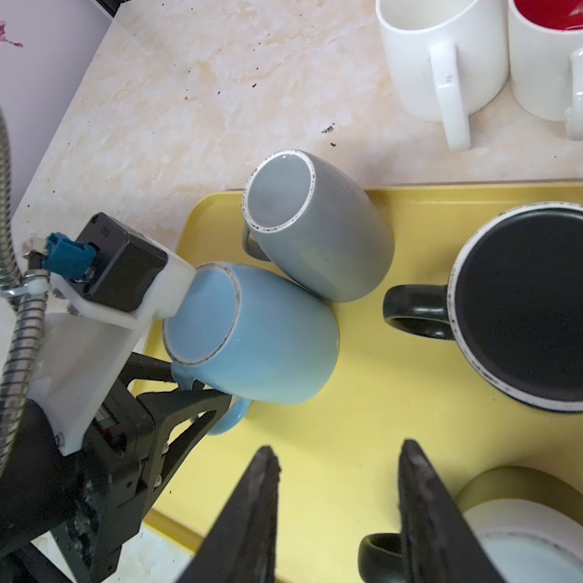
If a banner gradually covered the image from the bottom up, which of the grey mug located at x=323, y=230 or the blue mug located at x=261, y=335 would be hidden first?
The blue mug
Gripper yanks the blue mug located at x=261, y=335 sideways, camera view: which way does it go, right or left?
Right
